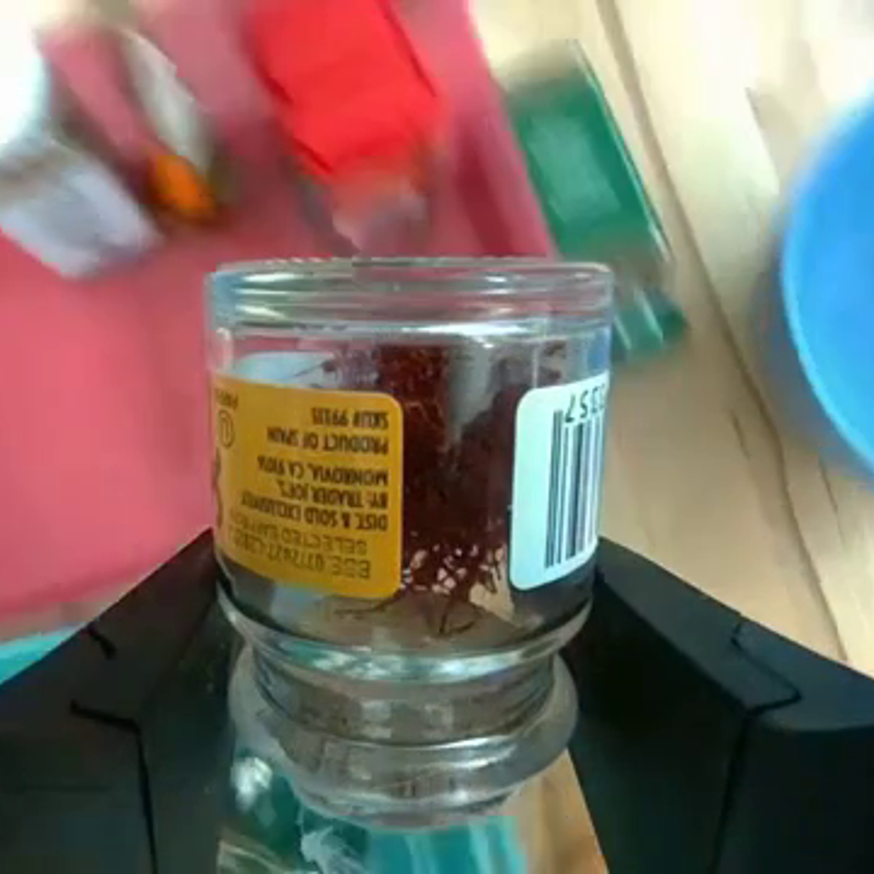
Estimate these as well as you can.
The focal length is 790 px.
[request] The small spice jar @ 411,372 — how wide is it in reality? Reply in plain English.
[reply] That'd be about 3.8 centimeters.
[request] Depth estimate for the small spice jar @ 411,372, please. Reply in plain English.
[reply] The depth is 6.8 centimeters.
